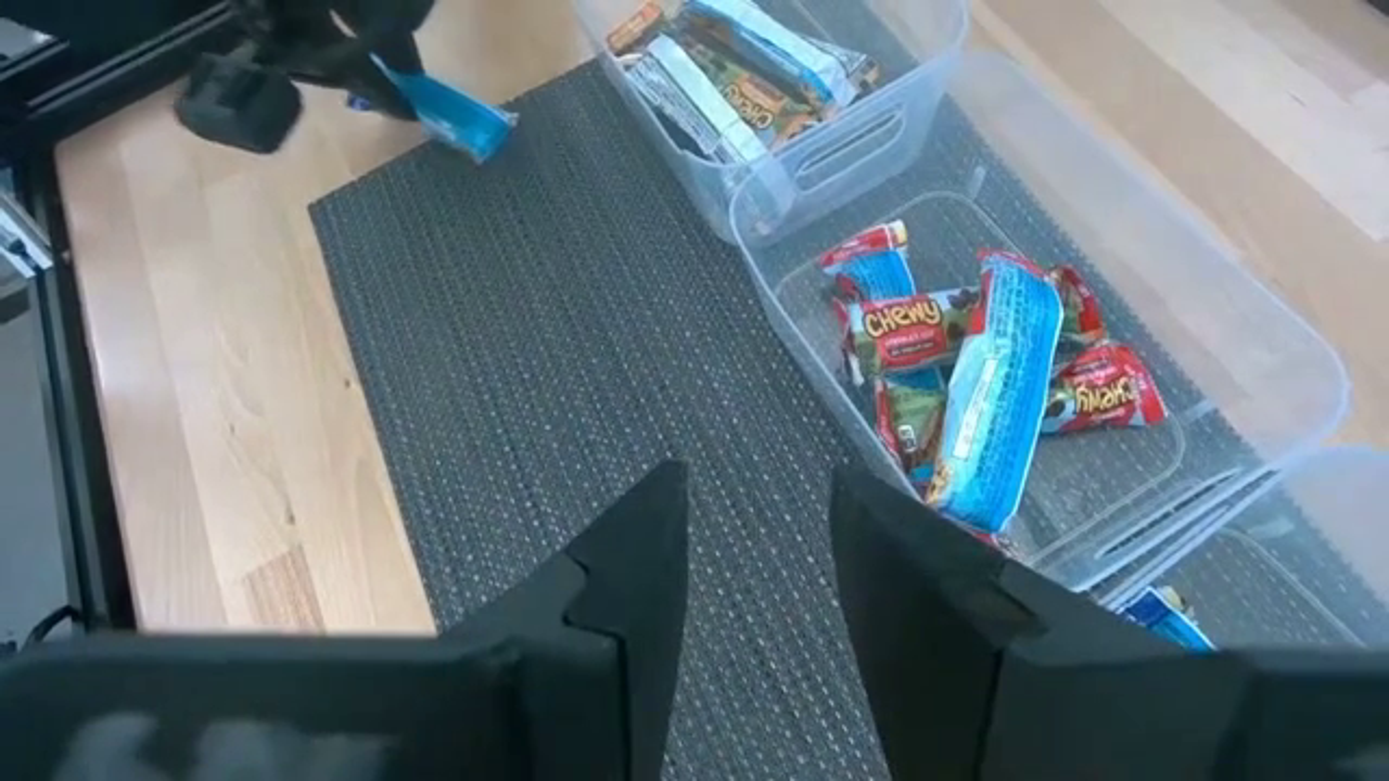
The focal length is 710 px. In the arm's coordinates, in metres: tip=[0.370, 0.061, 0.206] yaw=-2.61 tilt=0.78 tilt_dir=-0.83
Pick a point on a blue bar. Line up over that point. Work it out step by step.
Blue bar: at (997, 391)
Where the gripper would land: (815, 626)
Offset right in the picture ≈ 0.071 m
Offset up in the picture ≈ 0.072 m
Picture right, in the arm's axes = (cos(yaw), sin(yaw)) = (cos(-2.61), sin(-2.61)) = (-0.862, -0.507)
Picture up, in the arm's axes = (-sin(yaw), cos(yaw)) = (0.507, -0.862)
Move = offset right × picture right + offset up × picture up = 0.071 × (-0.862, -0.507) + 0.072 × (0.507, -0.862) = (-0.025, -0.098) m
New position = tip + move = (0.370, 0.061) + (-0.025, -0.098) = (0.345, -0.037) m
Length of the move = √((-0.025)² + (-0.098)²) = 0.101 m
Already lined up (within 0.02 m)? 0.101 ≥ 0.02, so no
